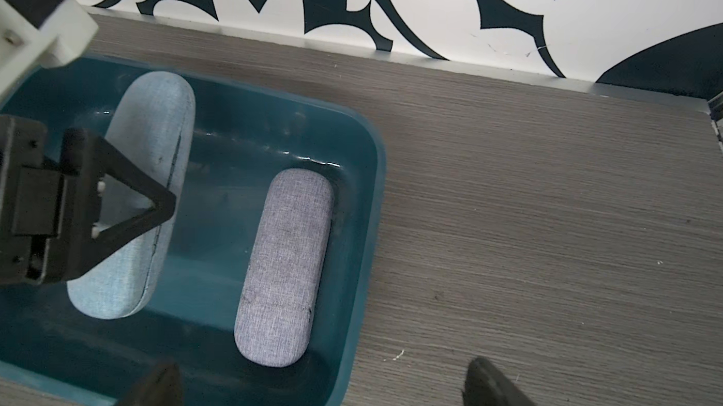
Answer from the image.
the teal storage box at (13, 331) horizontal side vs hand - Left
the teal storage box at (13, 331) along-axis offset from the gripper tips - 13.6 cm
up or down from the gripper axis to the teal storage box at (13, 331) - Down
